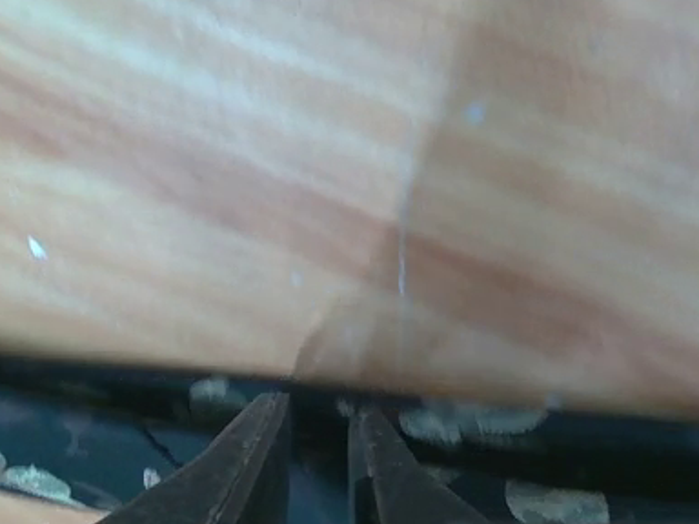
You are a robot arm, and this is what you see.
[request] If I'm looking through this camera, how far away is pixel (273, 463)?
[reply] Estimated at 13 cm.
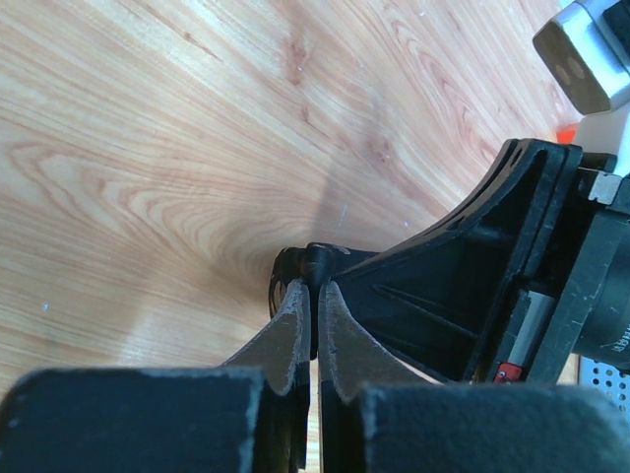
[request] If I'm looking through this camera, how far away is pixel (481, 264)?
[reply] Estimated at 17 cm.
